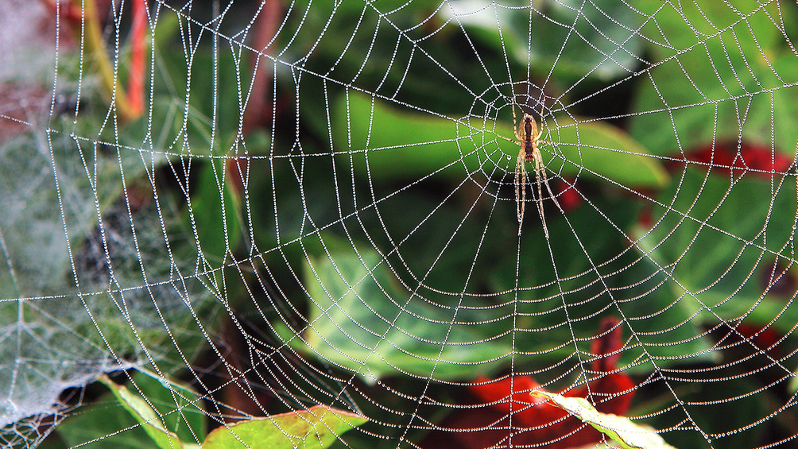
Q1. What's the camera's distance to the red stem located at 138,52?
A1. 252 millimetres from the camera.

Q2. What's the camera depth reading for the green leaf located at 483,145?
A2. Maybe 268 millimetres.

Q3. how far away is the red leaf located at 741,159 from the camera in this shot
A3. Maybe 268 millimetres.

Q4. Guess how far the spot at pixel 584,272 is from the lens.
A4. Approximately 251 millimetres.

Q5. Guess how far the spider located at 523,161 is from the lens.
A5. It's 274 millimetres away.

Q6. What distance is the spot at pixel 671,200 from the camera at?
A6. About 256 millimetres from the camera.

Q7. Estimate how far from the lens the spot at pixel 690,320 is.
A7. About 242 millimetres from the camera.

